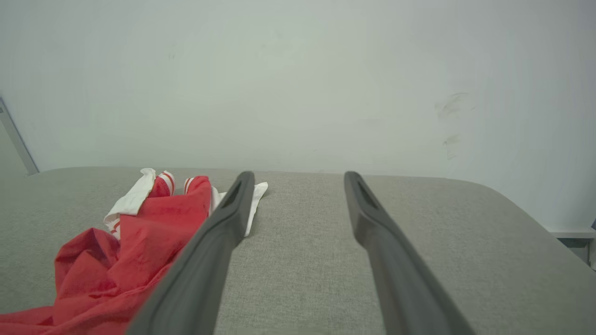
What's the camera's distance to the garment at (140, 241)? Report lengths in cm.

approximately 20.9 centimeters

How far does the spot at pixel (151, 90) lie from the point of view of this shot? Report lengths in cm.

approximately 65.1 centimeters

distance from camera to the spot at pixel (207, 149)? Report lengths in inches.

approximately 27.8 inches

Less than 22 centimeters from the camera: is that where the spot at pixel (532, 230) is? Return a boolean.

false

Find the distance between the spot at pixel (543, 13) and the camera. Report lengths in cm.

approximately 47.0 centimeters

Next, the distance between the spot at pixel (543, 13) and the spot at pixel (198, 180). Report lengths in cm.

approximately 81.8 centimeters

